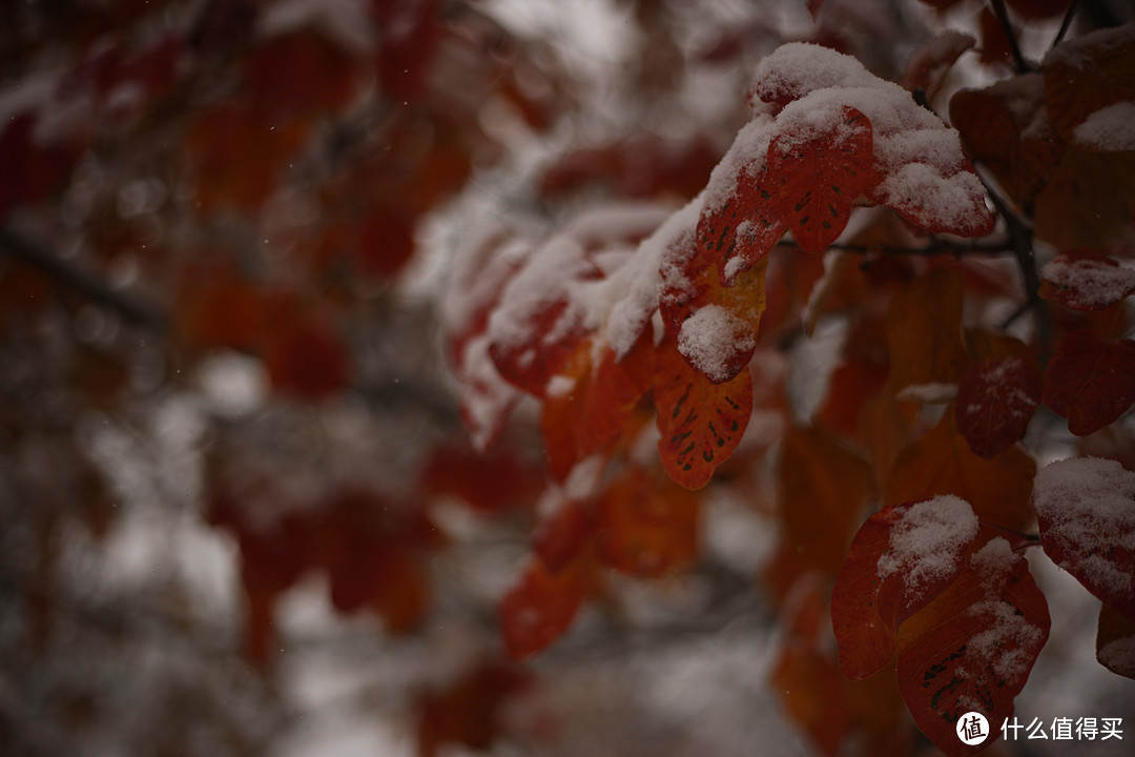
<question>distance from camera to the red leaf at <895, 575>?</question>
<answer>17.6 centimeters.</answer>
